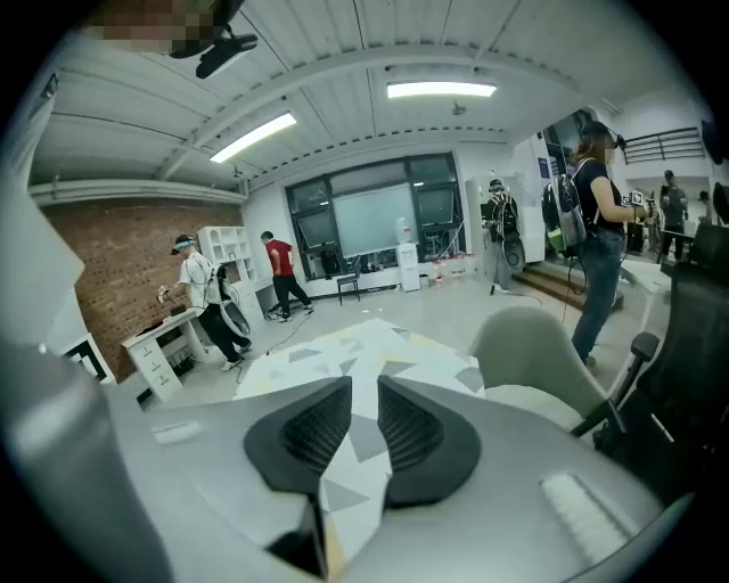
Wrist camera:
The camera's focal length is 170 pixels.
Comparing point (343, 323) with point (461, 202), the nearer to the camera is point (343, 323).
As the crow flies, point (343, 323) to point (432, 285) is 1.8 metres.
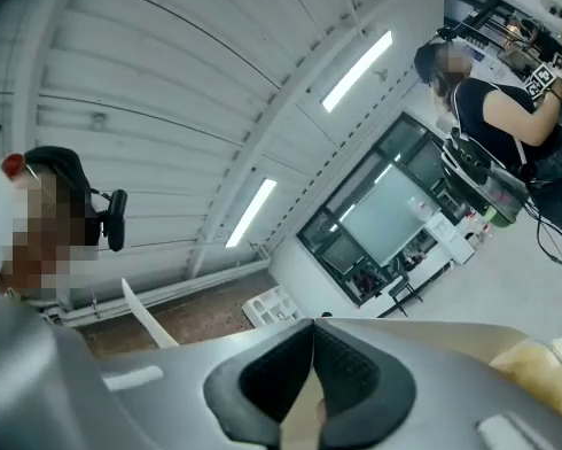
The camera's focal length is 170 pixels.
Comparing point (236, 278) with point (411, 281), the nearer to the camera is point (411, 281).
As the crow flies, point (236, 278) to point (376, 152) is 3.9 metres.
